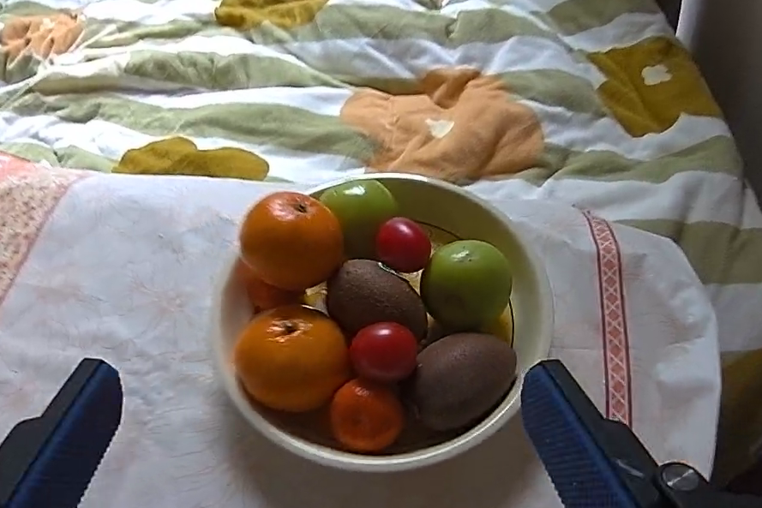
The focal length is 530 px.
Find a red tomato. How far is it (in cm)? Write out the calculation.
Position in the image: (386, 346)
Edges: (350, 352), (417, 352)
Size in pixels = 417 − 350 = 67 px
Physical size ≈ 3.4 cm
Depth = focal length × physical size ÷ size in pixels = 530 × 3.4 ÷ 67 = 26.9 cm
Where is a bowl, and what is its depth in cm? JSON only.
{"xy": [443, 206], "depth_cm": 34.7}
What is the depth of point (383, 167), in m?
0.672
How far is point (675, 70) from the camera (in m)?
0.660
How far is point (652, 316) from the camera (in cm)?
28.5
